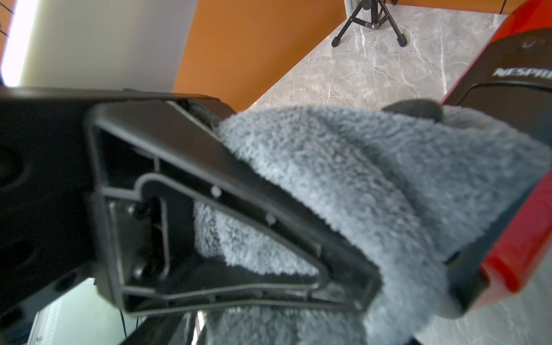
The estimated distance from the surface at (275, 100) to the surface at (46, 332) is eight hundred fifty-three millimetres.
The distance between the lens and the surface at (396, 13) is four hundred seventy-four millimetres.
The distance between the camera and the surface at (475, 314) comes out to two hundred three millimetres.
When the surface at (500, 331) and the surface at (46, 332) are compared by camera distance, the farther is the surface at (46, 332).
